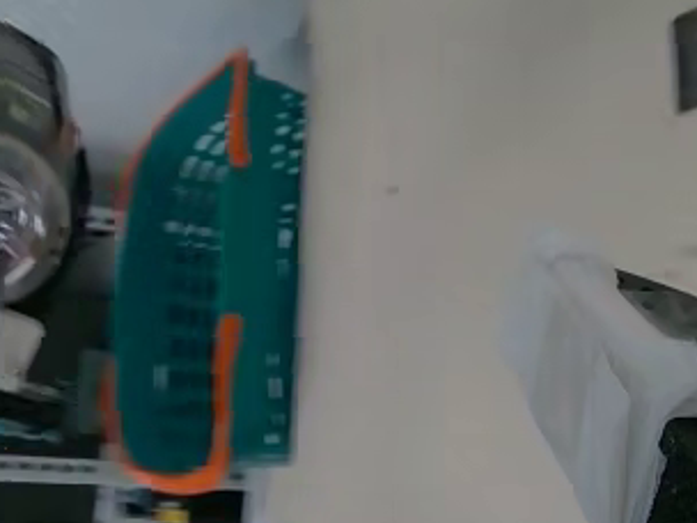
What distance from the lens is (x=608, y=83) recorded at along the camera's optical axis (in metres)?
0.483

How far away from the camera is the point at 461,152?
0.579 meters

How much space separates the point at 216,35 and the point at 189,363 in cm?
35.5

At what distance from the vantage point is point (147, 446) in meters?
0.887

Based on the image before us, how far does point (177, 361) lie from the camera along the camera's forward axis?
0.927 meters

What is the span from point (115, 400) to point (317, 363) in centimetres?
29.4

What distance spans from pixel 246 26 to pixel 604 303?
0.909 metres

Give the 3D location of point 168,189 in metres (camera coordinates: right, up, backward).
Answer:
(-0.195, 0.077, -0.967)

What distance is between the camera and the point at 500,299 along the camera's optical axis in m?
0.528

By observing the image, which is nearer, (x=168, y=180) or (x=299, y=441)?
(x=299, y=441)

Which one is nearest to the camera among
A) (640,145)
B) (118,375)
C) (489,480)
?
(640,145)

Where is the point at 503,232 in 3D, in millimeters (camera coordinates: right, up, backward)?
(90, 16, -535)

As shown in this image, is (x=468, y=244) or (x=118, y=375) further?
(x=118, y=375)

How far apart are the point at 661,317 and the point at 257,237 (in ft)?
2.115

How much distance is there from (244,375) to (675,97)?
39.0 cm

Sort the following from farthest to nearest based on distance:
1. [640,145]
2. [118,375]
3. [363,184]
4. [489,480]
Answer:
1. [118,375]
2. [363,184]
3. [489,480]
4. [640,145]

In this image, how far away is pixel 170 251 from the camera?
0.952m

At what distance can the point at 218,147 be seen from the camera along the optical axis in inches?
38.04

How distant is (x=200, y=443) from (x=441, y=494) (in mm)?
417

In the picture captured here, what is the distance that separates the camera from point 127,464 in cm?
87.4

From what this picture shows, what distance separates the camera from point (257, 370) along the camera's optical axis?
0.712 metres

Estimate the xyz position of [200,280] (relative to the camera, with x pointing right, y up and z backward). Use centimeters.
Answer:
(-15.9, -2.1, -95.8)
